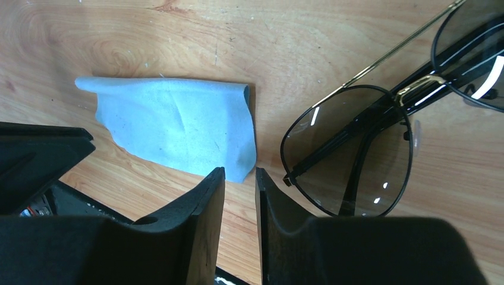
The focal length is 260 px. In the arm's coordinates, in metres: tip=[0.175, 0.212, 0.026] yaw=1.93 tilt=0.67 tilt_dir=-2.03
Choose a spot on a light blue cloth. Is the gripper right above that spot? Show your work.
Light blue cloth: at (177, 121)
Going straight down, the gripper lands at: (249, 166)
Gap right in the image ~ -0.054 m
Gap up in the image ~ 0.021 m
Image right, in the arm's axes = (cos(yaw), sin(yaw)) = (cos(1.93), sin(1.93)) = (-0.352, 0.936)
Image up, in the arm's axes = (-sin(yaw), cos(yaw)) = (-0.936, -0.352)
Move = gap right * image right + gap up * image up = -0.054 * (-0.352, 0.936) + 0.021 * (-0.936, -0.352) = (-0.001, -0.058) m
Goal = tip + move = (0.175, 0.212) + (-0.001, -0.058) = (0.174, 0.154) m
Length of the move = sqrt((-0.001)**2 + (-0.058)**2) = 0.058 m
Lined up (within 0.02 m)? 0.058 >= 0.02, so no
